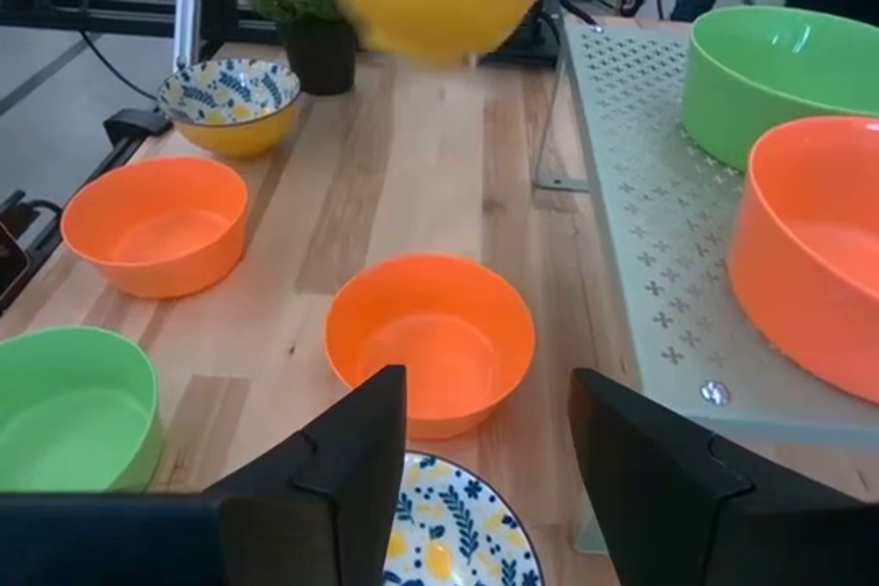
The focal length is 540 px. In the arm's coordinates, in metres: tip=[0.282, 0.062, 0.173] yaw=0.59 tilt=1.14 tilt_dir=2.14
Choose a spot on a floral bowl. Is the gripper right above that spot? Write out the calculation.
Floral bowl: pixel (443, 551)
Going straight down, the gripper lands: below the image
Offset right in the image ≈ 0.000 m
Offset up in the image ≈ 0.027 m
Image right, in the arm's axes = (cos(yaw), sin(yaw)) = (cos(0.59), sin(0.59)) = (0.831, 0.556)
Image up, in the arm's axes = (-sin(yaw), cos(yaw)) = (-0.556, 0.831)
Move = offset right × image right + offset up × image up = 0.000 × (0.831, 0.556) + 0.027 × (-0.556, 0.831) = (-0.015, 0.022) m
New position = tip + move = (0.282, 0.062) + (-0.015, 0.022) = (0.267, 0.084) m
Distance to move = √((-0.015)² + 0.022²) = 0.027 m
Lined up (within 0.02 m)? 0.027 ≥ 0.02, so no
